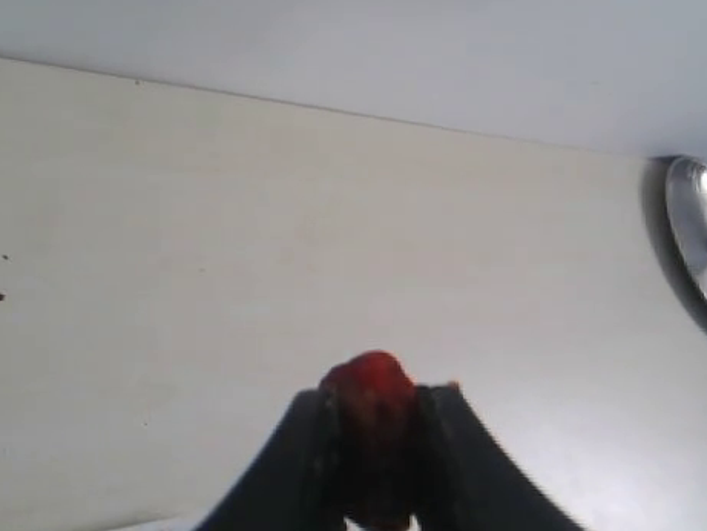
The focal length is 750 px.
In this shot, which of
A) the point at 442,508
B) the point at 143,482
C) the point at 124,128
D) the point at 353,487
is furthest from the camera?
the point at 124,128

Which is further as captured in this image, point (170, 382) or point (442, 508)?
point (170, 382)

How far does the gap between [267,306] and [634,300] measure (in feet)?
1.136

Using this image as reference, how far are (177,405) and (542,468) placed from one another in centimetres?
23.6

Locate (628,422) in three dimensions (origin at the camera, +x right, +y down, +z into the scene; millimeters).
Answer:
(190, 108, 526)

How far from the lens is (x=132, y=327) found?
0.320 meters

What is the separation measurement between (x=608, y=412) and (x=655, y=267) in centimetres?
17.6

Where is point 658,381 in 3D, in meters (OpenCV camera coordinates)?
(0.230, 0.087, 0.573)

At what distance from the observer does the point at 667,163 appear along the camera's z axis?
731 mm

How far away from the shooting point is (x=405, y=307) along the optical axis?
429mm

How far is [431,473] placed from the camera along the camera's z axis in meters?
0.097

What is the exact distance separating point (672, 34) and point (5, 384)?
42.9 cm

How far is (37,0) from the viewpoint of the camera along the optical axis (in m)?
0.304

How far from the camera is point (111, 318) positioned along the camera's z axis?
1.036ft

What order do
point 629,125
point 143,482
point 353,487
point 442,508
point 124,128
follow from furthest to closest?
point 629,125, point 124,128, point 143,482, point 353,487, point 442,508

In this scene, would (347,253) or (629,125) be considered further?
(629,125)

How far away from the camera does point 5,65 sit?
0.326 metres

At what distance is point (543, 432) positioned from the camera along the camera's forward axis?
1.529 feet

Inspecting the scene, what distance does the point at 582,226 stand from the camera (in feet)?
1.925

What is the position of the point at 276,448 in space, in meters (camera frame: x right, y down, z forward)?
(-0.010, 0.023, 0.097)

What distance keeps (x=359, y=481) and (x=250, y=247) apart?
10.70 inches

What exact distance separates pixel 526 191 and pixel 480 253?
9.0 cm
